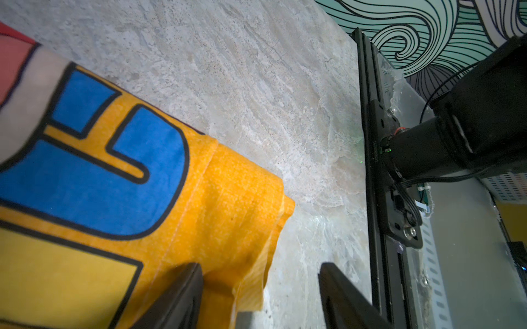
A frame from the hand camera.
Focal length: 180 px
### How far must I push the gripper forward so the fingertips line up with the yellow cloth near [227, 199]?
17 mm

### Should the hand be moved left or right to match up with the yellow cloth near [227, 199]?
(A) right (B) left
B

### The yellow cloth near [227, 199] relative to the end effector axis, up/down, as seen from the wrist camera?
(A) 30 mm up (B) 30 mm down
A

